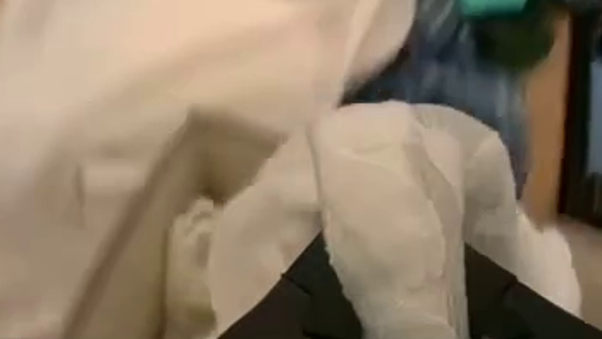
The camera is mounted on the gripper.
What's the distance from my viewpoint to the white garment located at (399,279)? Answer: It's about 7.3 cm away.
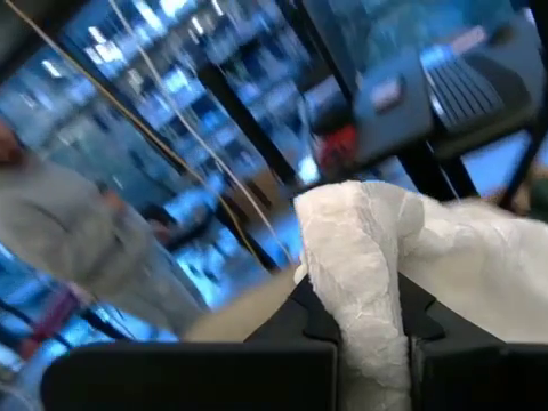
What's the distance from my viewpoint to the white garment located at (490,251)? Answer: It's about 12.6 cm away.
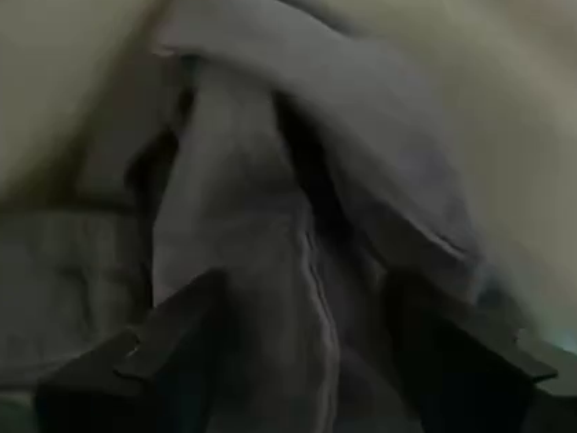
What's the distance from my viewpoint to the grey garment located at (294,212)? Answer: It's about 10.6 cm away.
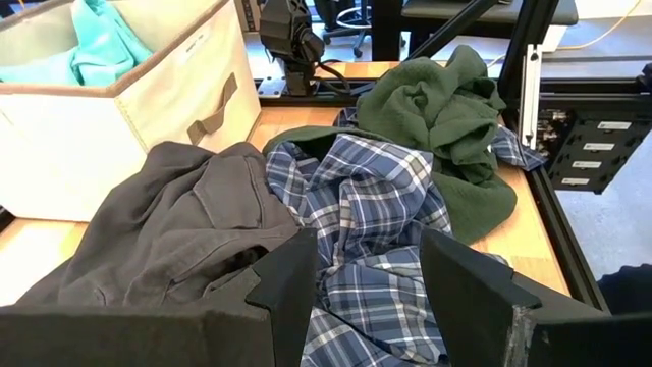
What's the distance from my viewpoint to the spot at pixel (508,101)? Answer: It's about 55.7 cm away.
